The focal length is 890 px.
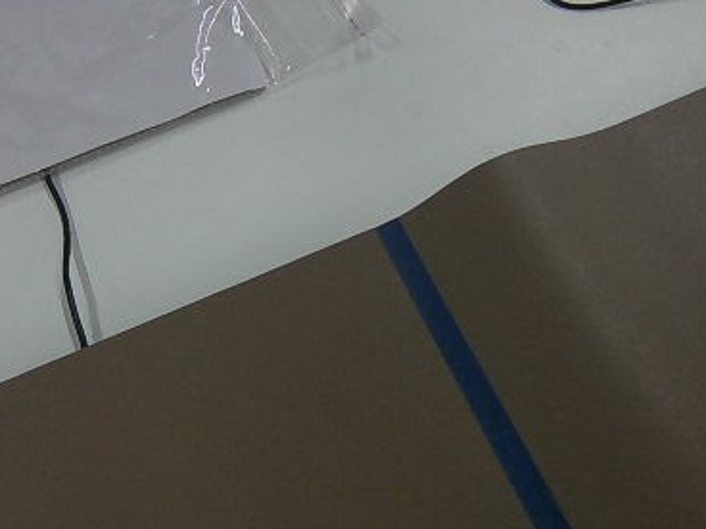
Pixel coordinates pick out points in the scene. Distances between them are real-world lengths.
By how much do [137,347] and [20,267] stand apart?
196 millimetres

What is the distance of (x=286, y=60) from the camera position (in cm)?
56.1

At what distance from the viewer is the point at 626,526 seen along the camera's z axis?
279 mm

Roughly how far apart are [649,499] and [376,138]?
0.944ft

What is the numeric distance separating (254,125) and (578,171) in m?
0.238

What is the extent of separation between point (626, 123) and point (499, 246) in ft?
0.255

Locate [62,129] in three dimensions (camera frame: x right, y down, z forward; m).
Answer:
(-0.179, -0.083, 0.550)

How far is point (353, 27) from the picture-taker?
568 millimetres

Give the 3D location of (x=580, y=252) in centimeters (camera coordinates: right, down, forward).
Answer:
(8.5, -0.5, 33.5)

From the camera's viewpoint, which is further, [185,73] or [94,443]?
[185,73]

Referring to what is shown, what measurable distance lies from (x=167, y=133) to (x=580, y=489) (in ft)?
1.147

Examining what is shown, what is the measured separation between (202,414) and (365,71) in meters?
0.290

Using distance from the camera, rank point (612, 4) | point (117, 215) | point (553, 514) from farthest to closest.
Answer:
1. point (612, 4)
2. point (117, 215)
3. point (553, 514)

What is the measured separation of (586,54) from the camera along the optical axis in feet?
1.736

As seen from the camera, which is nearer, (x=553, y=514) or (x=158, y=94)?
(x=553, y=514)

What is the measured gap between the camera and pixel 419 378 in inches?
12.49

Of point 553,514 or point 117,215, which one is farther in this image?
point 117,215

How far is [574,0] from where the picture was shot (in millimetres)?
554

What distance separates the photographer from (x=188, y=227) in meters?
0.500

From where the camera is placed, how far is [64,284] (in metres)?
0.492

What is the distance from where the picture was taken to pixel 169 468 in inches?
12.27

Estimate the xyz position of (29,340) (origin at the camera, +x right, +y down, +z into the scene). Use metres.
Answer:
(-0.174, 0.041, 0.475)

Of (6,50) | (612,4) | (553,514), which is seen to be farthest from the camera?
(6,50)
